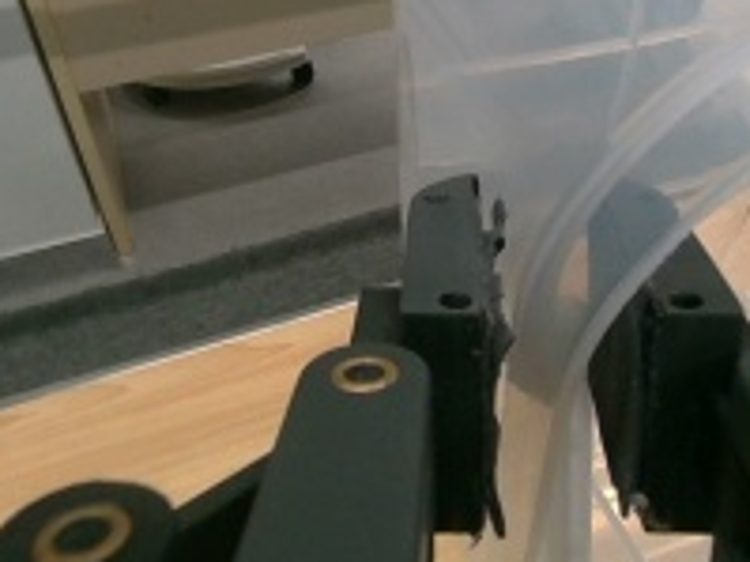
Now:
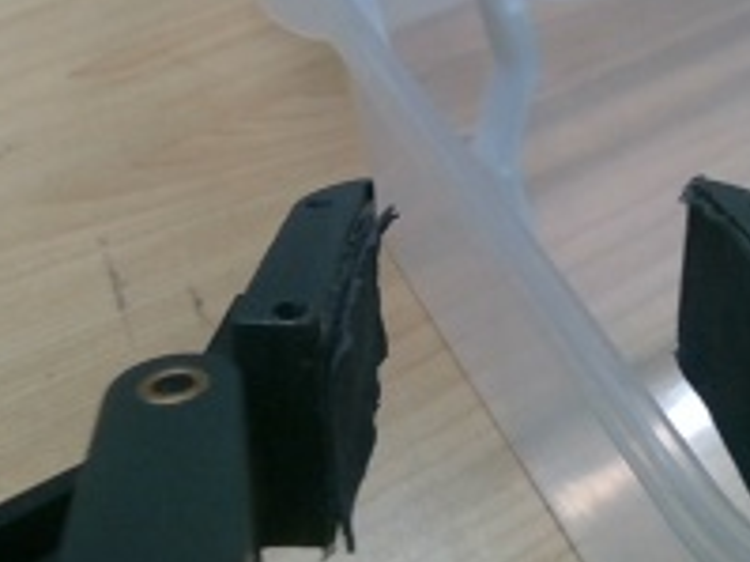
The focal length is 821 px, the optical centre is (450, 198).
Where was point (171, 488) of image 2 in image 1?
on the gripper
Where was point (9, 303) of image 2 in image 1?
out of view
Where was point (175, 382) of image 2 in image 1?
on the gripper
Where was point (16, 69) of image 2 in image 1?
out of view
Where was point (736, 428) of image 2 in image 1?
on the gripper
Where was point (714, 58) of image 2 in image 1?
out of view
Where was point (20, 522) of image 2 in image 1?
on the gripper
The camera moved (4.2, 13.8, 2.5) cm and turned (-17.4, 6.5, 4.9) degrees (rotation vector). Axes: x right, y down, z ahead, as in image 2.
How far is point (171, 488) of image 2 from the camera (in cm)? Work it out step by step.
Match in image 1: it moves with the camera, so can't triangulate
Depth ≈ 5.7 cm
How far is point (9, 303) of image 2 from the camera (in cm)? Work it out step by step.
Match in image 1: out of view, so can't triangulate
Depth ≈ 24.9 cm
